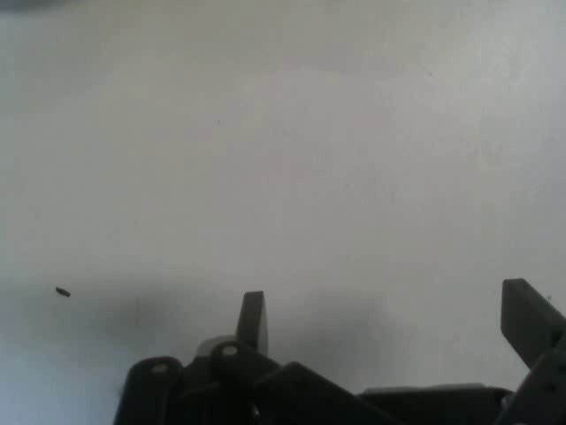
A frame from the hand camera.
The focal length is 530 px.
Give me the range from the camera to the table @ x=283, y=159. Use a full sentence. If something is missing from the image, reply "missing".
By my estimate, the table @ x=283, y=159 is 11.8 in from the camera.
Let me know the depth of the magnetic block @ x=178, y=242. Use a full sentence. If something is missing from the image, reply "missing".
missing
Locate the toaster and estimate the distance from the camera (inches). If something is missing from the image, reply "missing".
missing
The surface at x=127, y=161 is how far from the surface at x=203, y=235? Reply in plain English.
Straight-line distance, the surface at x=203, y=235 to the surface at x=127, y=161: 2.3 in.
